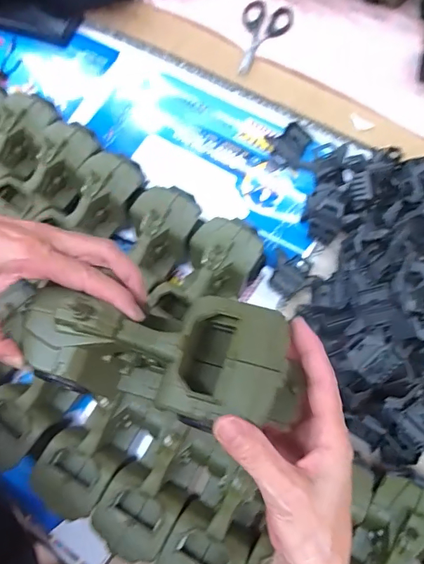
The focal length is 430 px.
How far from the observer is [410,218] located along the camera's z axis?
522 mm

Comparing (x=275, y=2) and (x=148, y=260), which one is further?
(x=275, y=2)

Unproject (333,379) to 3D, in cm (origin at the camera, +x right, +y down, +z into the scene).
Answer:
(7.4, 6.0, 25.9)

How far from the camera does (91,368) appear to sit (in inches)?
10.92

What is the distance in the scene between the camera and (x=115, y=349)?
0.279 metres

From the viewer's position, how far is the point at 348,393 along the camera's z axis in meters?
0.462

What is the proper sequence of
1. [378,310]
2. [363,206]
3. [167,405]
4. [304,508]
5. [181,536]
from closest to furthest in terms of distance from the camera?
1. [304,508]
2. [167,405]
3. [181,536]
4. [378,310]
5. [363,206]

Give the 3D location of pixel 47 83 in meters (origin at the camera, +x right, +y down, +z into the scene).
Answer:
(-0.266, -0.313, 0.745)

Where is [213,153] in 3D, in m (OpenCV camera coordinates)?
(0.001, -0.177, 0.648)

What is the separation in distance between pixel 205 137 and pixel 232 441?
52.1 cm

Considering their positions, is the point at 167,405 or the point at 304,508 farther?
the point at 167,405

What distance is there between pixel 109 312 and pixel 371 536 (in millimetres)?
359

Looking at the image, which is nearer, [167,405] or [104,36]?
[167,405]

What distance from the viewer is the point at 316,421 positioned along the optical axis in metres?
0.252

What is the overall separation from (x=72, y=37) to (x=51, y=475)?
665 mm

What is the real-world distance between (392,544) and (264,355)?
0.886ft

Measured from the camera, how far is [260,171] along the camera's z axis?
63.4 cm

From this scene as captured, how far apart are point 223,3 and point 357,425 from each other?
2.122 feet

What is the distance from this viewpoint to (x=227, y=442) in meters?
0.224

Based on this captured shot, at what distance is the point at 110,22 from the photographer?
0.749m

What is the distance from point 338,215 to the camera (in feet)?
1.775

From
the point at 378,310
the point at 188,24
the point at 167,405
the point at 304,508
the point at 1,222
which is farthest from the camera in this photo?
the point at 188,24

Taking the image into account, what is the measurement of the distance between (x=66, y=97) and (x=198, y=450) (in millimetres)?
599
